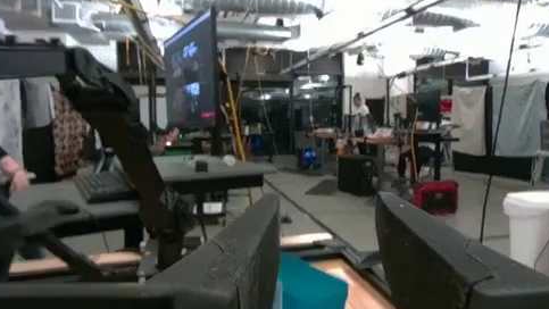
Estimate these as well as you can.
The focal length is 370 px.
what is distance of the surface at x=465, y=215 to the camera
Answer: 381.4 centimeters
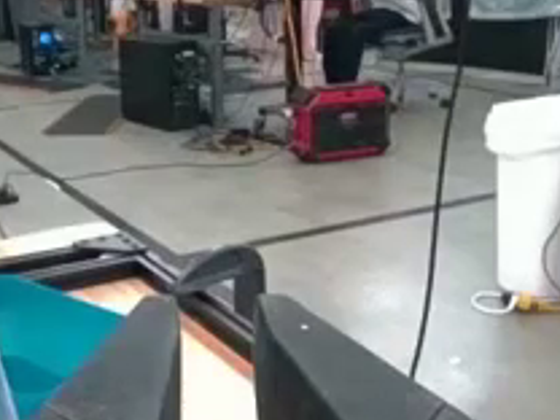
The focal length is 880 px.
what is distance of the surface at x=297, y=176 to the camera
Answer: 414.6 centimeters
